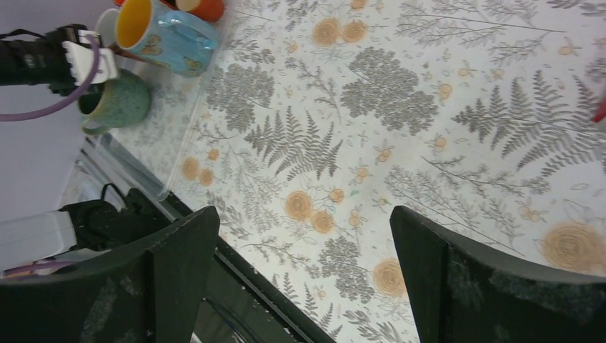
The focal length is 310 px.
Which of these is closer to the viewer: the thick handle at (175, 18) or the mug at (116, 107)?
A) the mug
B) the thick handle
B
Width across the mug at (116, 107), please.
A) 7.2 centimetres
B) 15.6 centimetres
A
